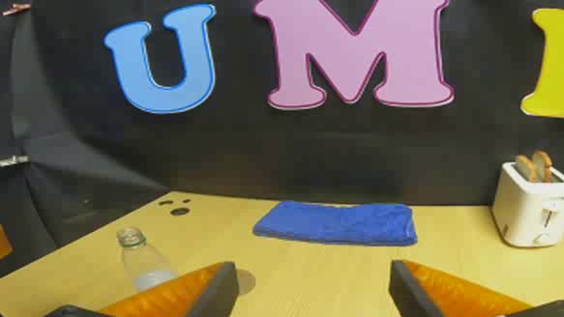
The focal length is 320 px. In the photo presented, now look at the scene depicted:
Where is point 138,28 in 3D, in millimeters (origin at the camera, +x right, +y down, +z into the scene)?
(-408, -405, 729)

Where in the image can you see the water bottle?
(143, 263)

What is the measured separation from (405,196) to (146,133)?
0.776m

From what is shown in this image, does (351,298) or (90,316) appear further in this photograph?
(351,298)

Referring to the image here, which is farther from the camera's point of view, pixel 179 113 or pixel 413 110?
pixel 179 113

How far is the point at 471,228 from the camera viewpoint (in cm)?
61.2

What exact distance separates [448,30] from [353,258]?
0.574 metres

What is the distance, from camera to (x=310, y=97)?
68.9 centimetres

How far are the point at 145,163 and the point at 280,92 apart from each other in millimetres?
548

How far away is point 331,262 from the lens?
0.591 metres

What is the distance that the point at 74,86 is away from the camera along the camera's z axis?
922 millimetres

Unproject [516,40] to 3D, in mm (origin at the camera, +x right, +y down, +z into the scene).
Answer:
(484, -285, 466)

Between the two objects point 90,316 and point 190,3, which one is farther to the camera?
point 190,3

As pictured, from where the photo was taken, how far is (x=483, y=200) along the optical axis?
66.8cm

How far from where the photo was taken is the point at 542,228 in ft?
1.445

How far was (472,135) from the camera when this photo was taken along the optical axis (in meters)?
0.603

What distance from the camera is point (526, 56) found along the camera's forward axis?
1.547 feet

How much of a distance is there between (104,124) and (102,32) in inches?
13.79
